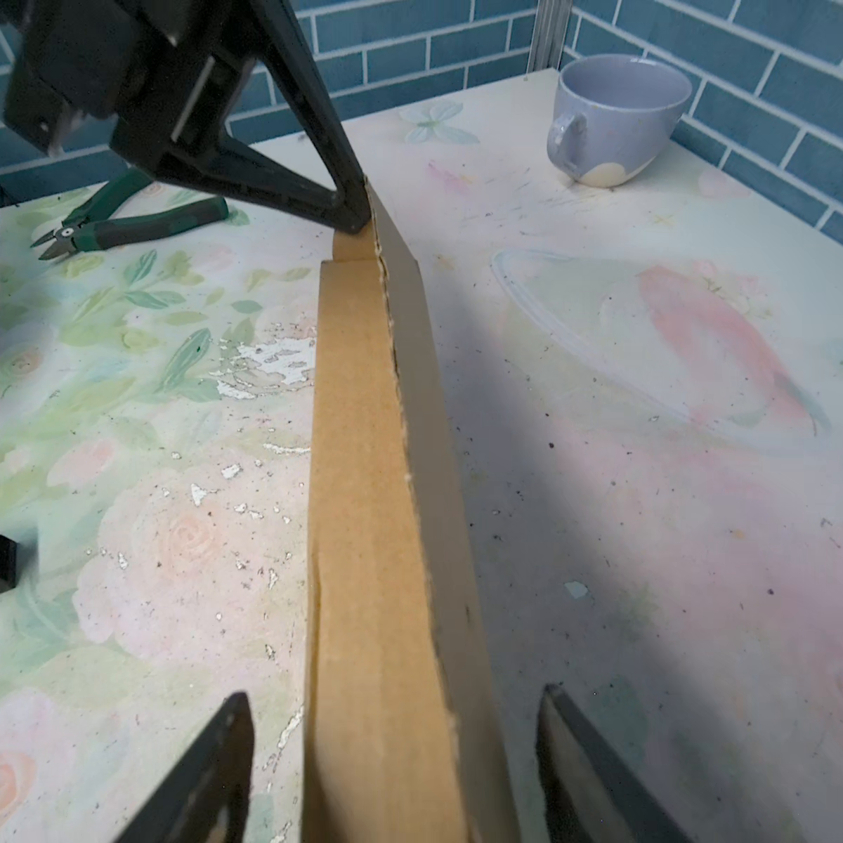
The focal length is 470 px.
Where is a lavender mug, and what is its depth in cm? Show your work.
Pixel: (598, 135)
Edge pixels: (554, 109), (670, 133)
Apparent size = sqrt((670 - 554)^2 + (133 - 109)^2) = 118 px
True size ≈ 10.8 cm
Distance from the camera = focal length * true size / apparent size = 470 * 10.8 / 118 = 43.0 cm
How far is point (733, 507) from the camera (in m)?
0.296
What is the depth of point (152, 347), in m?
0.383
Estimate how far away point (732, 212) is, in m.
0.466
